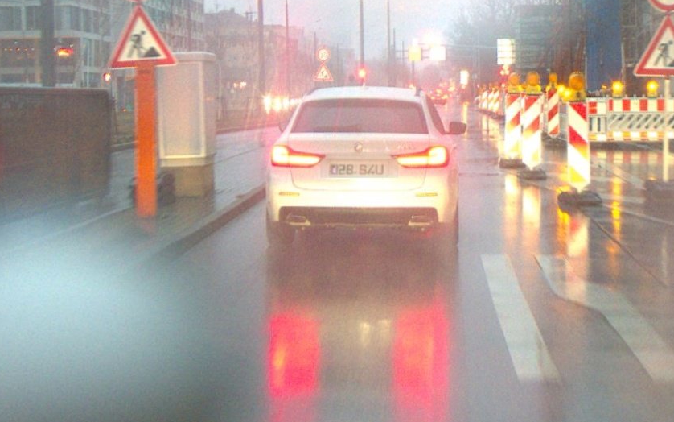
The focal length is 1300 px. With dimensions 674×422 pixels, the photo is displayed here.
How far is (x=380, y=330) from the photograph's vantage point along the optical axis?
11156 mm

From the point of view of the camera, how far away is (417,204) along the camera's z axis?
11.1 metres

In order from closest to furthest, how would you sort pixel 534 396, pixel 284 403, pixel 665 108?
pixel 284 403 < pixel 534 396 < pixel 665 108

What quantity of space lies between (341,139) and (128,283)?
2403mm

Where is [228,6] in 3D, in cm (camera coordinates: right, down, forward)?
(-132, -238, 1589)

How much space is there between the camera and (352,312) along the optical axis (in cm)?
1118

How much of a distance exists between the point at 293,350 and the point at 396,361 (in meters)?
0.88

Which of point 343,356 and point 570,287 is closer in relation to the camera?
point 343,356

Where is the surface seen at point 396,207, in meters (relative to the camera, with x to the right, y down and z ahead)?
(0.52, -0.03, 11.14)

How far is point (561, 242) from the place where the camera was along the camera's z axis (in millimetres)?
16997

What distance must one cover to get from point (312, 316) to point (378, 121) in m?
1.68

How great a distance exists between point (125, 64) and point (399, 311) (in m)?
6.26

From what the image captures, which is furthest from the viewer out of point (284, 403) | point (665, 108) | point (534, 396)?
point (665, 108)

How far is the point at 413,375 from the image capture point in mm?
11130

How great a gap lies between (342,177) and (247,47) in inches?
203

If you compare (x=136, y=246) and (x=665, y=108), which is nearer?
(x=136, y=246)

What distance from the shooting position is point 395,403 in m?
11.0

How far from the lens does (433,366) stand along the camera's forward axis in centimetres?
1113

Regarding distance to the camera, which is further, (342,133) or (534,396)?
(534,396)

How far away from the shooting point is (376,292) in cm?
1122

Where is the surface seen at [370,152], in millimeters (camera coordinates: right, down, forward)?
(287, -474, 11113)

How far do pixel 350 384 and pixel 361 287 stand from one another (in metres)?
0.78

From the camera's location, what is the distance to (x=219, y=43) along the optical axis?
15909 mm
